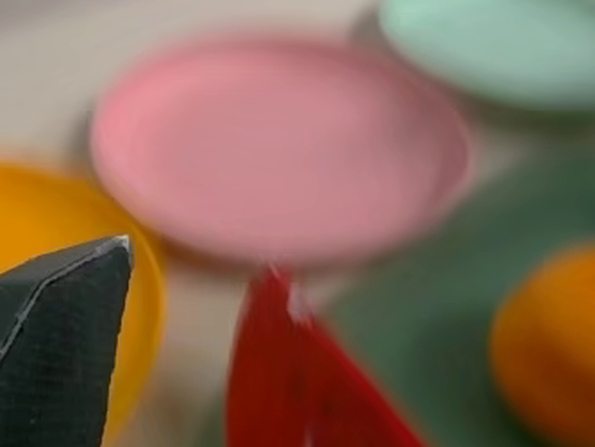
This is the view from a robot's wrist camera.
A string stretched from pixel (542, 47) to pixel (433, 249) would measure 22 centimetres.
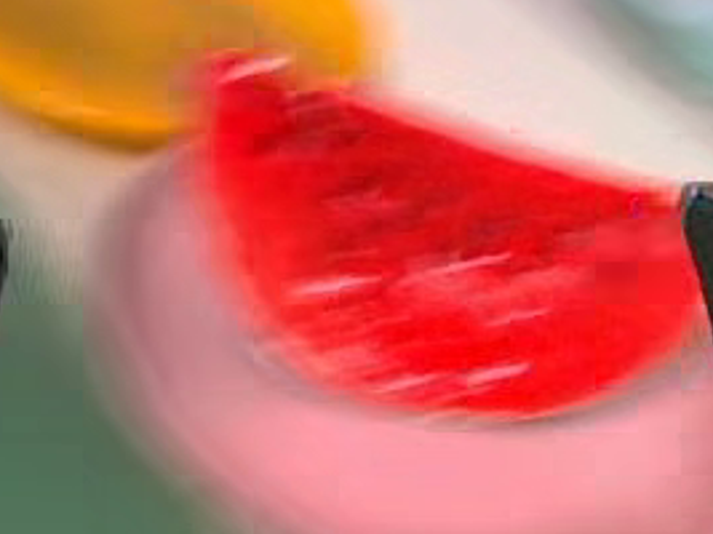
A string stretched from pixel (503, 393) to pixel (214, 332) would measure 8 centimetres.
